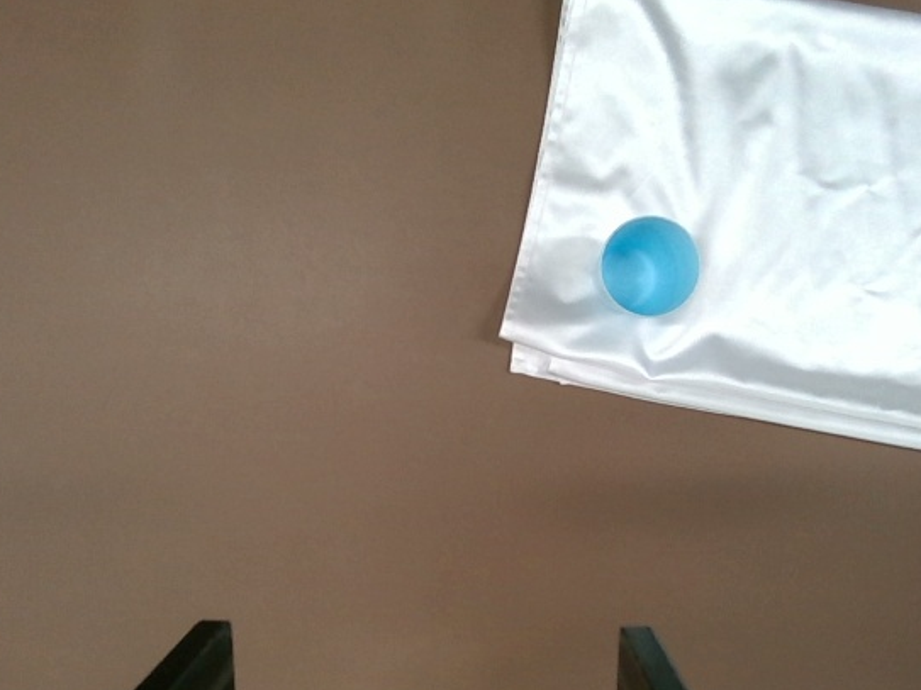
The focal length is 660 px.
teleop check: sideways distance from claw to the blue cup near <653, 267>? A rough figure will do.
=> 149 millimeters right.
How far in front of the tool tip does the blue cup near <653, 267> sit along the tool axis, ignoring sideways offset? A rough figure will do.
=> 344 millimeters.
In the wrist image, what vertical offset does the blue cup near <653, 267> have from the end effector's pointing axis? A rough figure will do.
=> 138 millimeters up.
